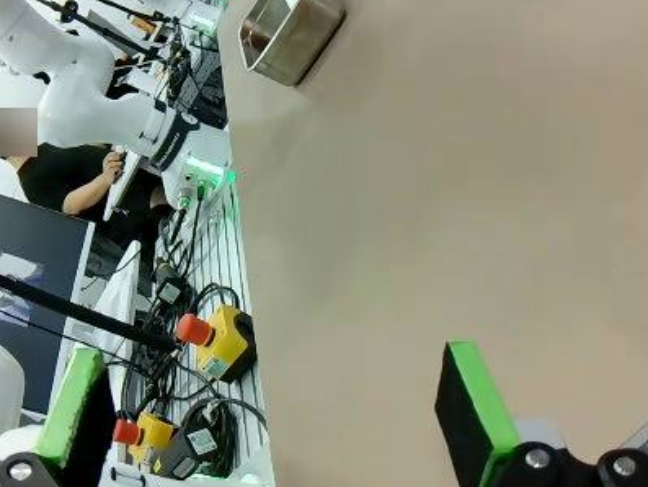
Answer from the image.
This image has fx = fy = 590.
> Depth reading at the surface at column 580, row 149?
11.0 in
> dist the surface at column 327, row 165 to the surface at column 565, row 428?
12.9 in
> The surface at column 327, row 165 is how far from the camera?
19.9 in
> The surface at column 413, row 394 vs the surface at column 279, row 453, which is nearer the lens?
The surface at column 413, row 394
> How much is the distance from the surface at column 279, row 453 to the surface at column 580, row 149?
10.8 in
